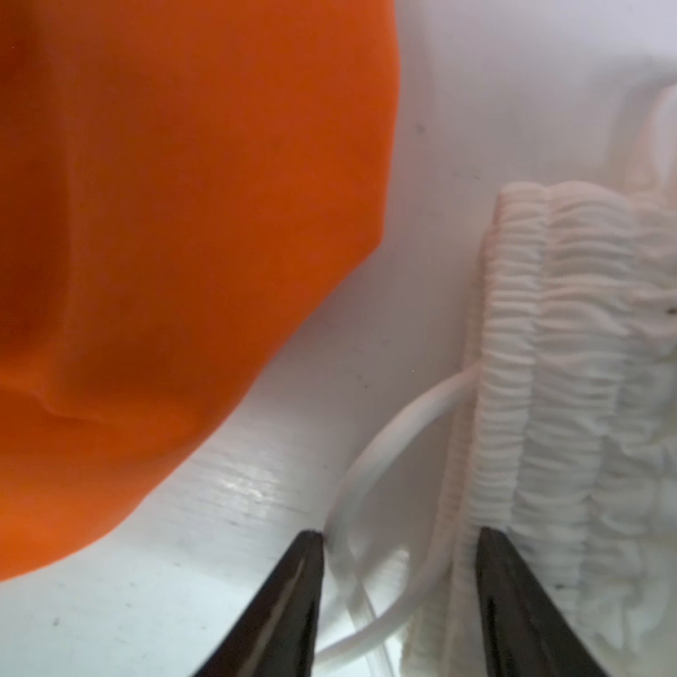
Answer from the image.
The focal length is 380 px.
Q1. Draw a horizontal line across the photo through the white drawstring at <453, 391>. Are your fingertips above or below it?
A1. below

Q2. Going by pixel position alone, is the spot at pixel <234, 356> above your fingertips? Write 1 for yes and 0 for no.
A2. 1

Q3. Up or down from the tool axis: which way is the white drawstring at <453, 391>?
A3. up

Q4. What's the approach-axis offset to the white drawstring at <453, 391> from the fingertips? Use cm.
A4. about 2.2cm

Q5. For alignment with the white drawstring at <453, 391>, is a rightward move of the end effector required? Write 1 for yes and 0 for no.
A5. 1

